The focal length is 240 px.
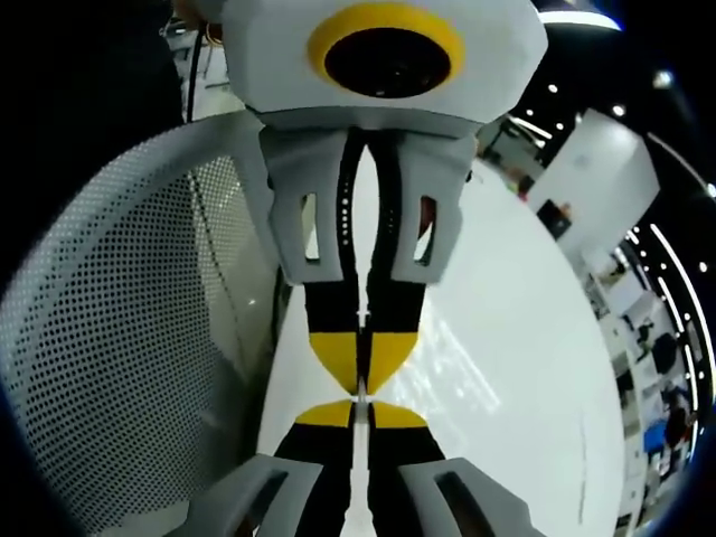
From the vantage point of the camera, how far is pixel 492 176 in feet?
4.221

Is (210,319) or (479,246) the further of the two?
(479,246)

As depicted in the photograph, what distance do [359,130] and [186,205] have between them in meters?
0.126

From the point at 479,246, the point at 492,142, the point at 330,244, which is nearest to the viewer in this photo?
the point at 330,244

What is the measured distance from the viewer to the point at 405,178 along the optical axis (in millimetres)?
82

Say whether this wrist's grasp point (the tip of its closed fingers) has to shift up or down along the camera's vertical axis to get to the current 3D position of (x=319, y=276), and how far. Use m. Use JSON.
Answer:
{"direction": "up", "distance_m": 0.059}

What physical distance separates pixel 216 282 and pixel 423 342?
21.5 cm

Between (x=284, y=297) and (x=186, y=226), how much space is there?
124 mm

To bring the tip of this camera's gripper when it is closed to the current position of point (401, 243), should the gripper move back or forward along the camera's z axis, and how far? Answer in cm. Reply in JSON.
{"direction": "back", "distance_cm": 3.4}

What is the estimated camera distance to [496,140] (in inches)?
151.68

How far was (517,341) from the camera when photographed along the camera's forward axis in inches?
12.50

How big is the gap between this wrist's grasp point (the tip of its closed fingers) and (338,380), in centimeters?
2.4

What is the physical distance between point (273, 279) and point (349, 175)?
172 mm

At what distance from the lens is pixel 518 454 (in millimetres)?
192

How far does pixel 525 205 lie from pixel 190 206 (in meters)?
1.708

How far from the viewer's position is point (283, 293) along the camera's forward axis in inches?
9.14

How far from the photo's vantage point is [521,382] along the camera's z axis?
0.268 meters

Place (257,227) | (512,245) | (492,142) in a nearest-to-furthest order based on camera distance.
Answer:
1. (257,227)
2. (512,245)
3. (492,142)

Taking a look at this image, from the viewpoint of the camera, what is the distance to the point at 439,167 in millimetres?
79

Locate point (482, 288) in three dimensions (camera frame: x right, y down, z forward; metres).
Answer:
(0.210, 0.006, 0.365)

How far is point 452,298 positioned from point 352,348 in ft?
0.803

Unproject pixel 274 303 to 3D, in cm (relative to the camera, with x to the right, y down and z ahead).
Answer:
(-8.4, 1.9, 22.6)

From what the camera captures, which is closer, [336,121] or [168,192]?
[336,121]

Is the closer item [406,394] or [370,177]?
[406,394]

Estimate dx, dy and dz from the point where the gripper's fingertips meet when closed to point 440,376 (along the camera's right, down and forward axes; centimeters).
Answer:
(7.6, 4.3, 10.3)

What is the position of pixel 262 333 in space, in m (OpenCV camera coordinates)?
(-0.090, 0.046, 0.203)

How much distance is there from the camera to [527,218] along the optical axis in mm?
959
